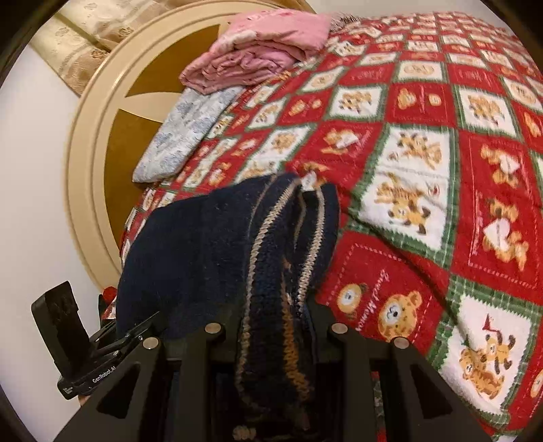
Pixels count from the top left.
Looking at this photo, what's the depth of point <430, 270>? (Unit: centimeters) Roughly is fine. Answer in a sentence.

The z-distance from the camera to point <430, 270> is 11 cm.

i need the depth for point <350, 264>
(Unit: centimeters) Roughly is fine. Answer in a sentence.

The estimated depth of point <350, 264> from the camera is 15 cm.

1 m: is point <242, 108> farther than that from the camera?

no

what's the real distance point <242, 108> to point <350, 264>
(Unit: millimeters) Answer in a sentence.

The Euclidean distance from point <242, 108> to point <350, 264> measures 501 mm.

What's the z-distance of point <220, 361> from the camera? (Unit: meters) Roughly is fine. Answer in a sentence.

Point <220, 361> has a depth from the camera of 0.06 m.

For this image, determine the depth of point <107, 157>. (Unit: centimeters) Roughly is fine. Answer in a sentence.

Along the camera's viewing axis, point <107, 157> is 55 cm out.

